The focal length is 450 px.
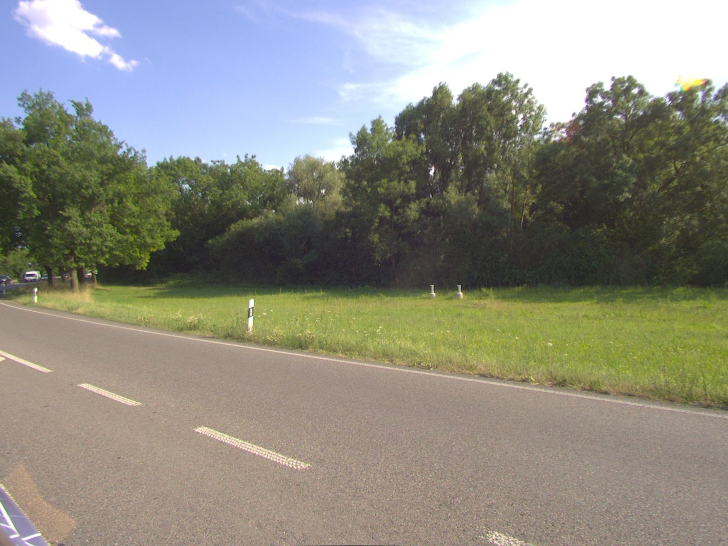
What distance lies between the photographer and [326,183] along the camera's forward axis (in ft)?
205

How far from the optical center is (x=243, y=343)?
11.1 m

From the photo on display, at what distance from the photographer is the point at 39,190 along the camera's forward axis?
3294 centimetres

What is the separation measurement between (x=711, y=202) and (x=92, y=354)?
4538 centimetres

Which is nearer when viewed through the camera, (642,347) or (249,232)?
(642,347)

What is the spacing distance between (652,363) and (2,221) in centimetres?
4764

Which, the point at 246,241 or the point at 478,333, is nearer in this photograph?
the point at 478,333

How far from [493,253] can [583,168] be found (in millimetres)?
8894

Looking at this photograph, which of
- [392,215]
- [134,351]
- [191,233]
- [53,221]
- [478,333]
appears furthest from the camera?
[191,233]

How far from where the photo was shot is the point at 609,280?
108 ft

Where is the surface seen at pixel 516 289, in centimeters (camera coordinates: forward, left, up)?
(3223, -1072, -109)

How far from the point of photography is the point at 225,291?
4762 cm

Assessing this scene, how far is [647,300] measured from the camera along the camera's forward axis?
75.1ft

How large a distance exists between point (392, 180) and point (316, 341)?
31293 mm

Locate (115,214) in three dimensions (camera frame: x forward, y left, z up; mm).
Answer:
(36466, 20248, 4609)

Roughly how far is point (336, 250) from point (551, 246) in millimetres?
23260

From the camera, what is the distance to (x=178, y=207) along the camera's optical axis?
66.0m

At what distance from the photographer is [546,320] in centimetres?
1752

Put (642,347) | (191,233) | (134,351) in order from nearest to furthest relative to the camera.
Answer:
(134,351) → (642,347) → (191,233)

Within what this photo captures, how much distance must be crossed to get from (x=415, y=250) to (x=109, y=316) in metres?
32.8

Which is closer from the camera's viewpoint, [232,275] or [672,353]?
[672,353]

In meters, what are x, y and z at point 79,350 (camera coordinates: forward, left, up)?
(9.47, 6.02, -1.59)

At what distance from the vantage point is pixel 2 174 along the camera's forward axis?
28.8 meters
